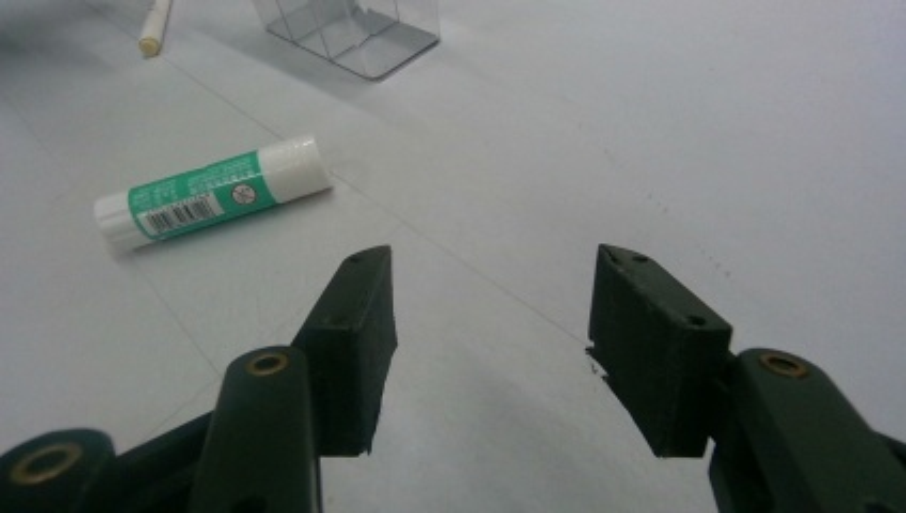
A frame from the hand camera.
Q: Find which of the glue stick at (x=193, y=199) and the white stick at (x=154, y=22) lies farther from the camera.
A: white stick
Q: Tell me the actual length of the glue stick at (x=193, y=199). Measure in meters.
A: 0.09
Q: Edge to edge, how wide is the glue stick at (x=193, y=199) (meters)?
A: 0.02
